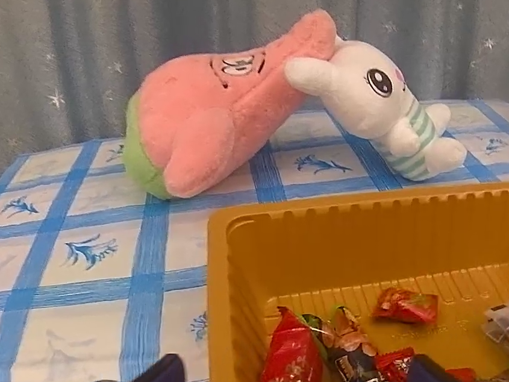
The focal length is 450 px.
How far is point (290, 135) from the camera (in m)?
0.553
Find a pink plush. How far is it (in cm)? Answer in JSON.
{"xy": [214, 112], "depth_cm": 38.0}
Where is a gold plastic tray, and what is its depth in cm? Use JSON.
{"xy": [431, 221], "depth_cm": 31.5}
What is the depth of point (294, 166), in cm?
49.0
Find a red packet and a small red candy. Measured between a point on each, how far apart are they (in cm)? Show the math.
Red packet: at (293, 378), depth ≈ 22.5 cm
Small red candy: at (405, 305), depth ≈ 29.6 cm
Difference across the image ≈ 8.0 cm
Depth difference = 29.6 - 22.5 = 7.1 cm
Straight-line distance = √(difference across the image² + depth difference²) = √(8.0² + 7.1²) = 10.7 cm
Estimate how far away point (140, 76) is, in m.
0.602
